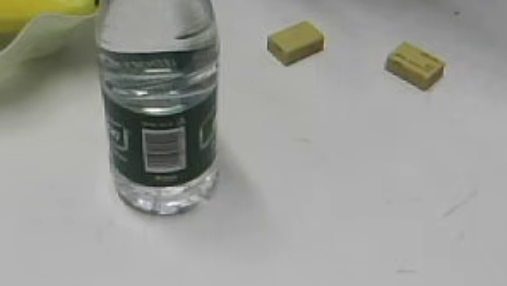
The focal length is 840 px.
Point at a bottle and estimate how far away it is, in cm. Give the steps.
Pixel: (158, 24)
Edge pixels: (100, 54), (218, 45)
Span in the image = √((218 - 100)² + (54 - 45)²) = 118 px
Real span ≈ 5.3 cm
Distance = focal length × real span / span in the image = 840 × 5.3 / 118 = 37.7 cm
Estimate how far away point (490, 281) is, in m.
0.43
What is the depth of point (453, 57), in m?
0.55
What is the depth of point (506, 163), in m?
0.49
